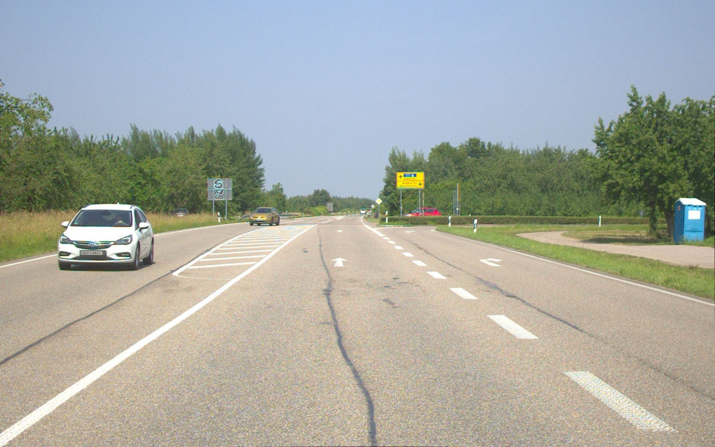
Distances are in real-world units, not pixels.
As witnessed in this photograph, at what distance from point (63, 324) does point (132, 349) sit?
2.96 metres

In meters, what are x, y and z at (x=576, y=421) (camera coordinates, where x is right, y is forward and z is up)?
(1.55, 8.91, -1.41)

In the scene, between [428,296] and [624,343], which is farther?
[428,296]

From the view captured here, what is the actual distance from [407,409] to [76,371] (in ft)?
11.4

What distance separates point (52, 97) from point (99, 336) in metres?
48.7

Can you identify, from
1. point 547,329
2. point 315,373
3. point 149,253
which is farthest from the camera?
point 149,253

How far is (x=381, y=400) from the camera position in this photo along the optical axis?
9.81 meters

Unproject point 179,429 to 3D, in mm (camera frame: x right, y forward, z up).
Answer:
(-1184, 8600, -1408)

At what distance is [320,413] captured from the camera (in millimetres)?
9176

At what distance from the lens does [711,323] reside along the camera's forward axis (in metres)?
16.5

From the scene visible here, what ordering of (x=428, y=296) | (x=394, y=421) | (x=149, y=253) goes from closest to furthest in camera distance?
(x=394, y=421), (x=428, y=296), (x=149, y=253)

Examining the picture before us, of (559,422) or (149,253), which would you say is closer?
(559,422)

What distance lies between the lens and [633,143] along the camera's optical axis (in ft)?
212

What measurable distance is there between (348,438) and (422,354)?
4.70m

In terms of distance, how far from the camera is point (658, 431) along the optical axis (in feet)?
28.4

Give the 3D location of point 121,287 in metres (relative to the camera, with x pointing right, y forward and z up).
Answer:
(-4.18, 22.87, -1.22)

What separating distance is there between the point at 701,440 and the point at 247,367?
4798 millimetres

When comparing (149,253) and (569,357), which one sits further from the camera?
(149,253)

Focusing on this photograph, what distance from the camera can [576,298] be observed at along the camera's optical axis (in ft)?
68.4

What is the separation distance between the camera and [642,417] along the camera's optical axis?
915 cm

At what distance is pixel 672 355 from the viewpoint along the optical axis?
12.9 metres

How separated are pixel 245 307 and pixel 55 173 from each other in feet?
208

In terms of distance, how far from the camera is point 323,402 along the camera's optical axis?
9.78 meters
